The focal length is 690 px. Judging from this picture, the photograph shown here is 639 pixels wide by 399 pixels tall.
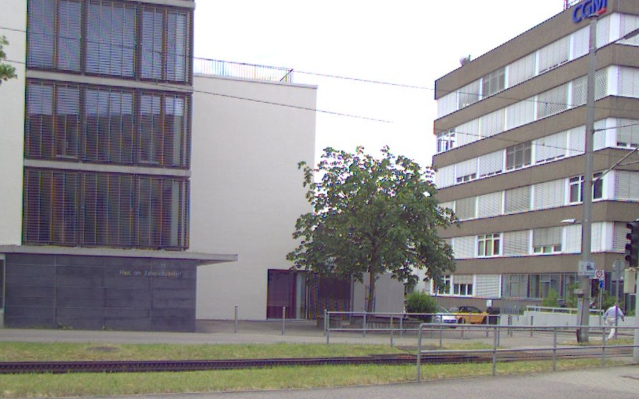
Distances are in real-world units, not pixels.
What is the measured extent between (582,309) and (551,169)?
1356 cm

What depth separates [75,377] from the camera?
30.2 feet

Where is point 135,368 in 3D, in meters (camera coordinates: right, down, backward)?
(-3.05, 2.68, -10.88)

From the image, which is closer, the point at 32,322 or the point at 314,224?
the point at 32,322

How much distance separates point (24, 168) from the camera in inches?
830

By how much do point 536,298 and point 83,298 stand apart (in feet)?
111

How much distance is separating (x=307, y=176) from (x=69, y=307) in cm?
1628

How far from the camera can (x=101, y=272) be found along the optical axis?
20275 millimetres

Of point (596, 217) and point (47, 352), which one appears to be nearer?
point (47, 352)

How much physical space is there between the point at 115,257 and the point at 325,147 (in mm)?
10997

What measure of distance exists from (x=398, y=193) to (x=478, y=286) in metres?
36.0

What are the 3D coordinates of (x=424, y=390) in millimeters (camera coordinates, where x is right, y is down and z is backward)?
(1480, 2587, -9695)

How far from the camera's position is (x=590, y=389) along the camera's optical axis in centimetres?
1071

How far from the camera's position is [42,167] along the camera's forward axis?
21171 mm

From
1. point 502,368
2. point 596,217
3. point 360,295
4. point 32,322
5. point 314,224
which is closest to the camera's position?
point 502,368

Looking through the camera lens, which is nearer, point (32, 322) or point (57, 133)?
point (32, 322)

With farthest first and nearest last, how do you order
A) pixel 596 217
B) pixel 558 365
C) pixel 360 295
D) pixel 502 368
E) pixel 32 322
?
pixel 596 217, pixel 360 295, pixel 32 322, pixel 558 365, pixel 502 368

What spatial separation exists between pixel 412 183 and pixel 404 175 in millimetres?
1238

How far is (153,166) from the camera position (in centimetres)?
2248

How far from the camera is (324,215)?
32.0 metres

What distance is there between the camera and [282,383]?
9.64 metres

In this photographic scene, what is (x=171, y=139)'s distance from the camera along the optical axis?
23025 mm

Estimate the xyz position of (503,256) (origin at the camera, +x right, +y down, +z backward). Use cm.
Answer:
(1469, 454, -5776)
